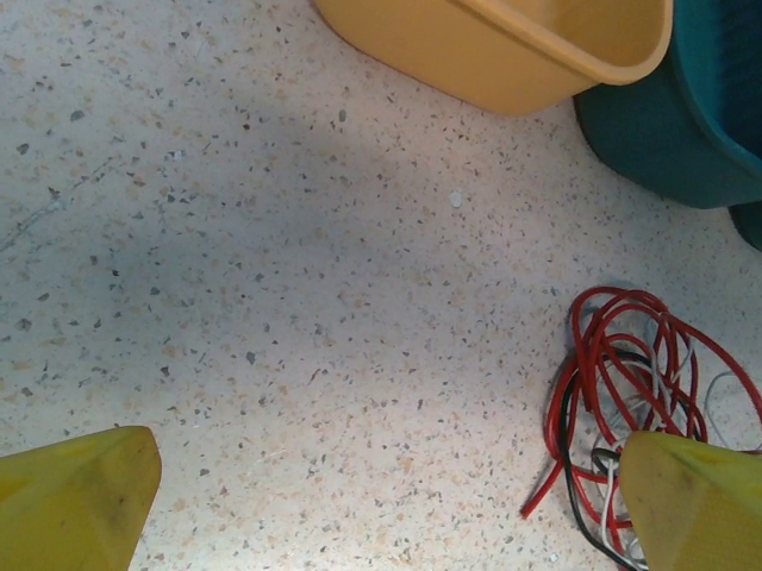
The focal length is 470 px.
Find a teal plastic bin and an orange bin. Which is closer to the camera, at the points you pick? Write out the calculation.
Teal plastic bin: at (679, 131), depth: about 21.9 cm
Orange bin: at (508, 56), depth: about 17.4 cm
Compare the depths: 17.4 < 21.9
Closer: orange bin
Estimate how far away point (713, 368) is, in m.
0.30
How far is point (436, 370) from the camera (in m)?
0.20
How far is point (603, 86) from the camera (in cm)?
24.0
